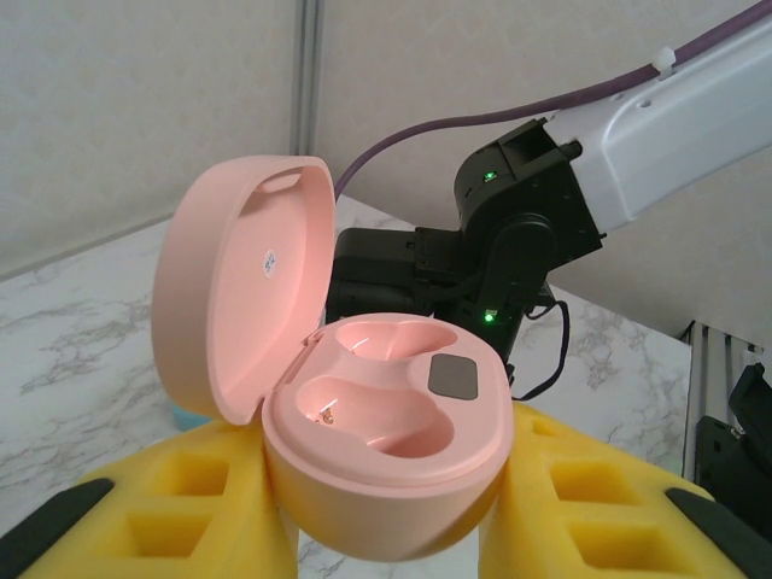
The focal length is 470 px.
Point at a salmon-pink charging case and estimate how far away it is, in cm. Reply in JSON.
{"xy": [384, 409], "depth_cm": 8.1}
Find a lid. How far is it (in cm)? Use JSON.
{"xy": [245, 264], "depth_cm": 9.1}
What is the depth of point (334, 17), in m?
0.79
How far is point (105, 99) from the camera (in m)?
0.57
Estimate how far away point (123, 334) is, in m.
0.49
